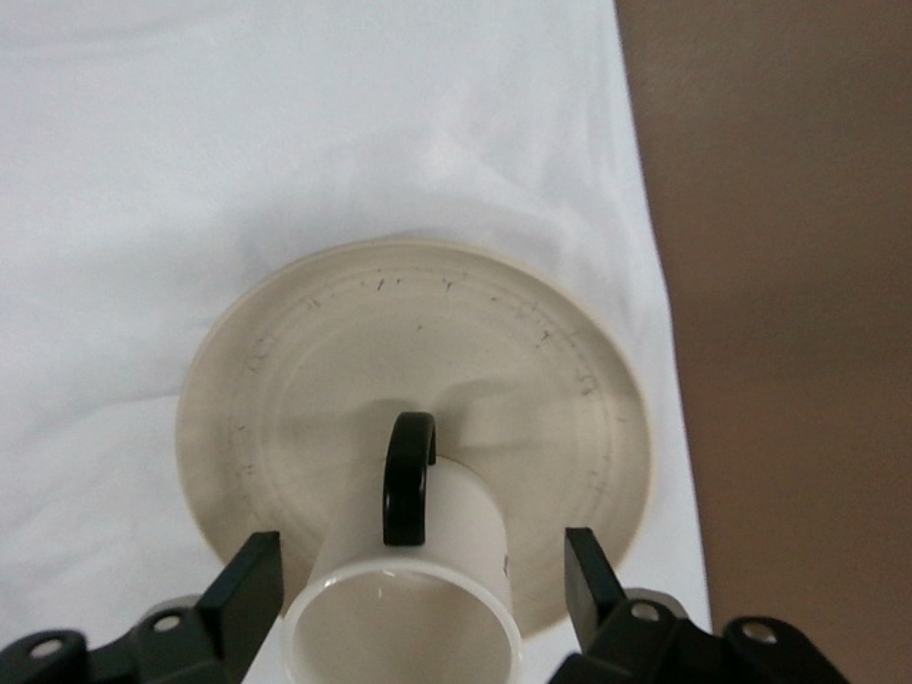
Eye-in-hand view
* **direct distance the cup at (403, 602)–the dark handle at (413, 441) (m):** 0.121
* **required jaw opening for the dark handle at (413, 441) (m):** 0.015
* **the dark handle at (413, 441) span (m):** 0.058
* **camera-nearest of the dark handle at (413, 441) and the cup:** dark handle
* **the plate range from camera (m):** 0.265
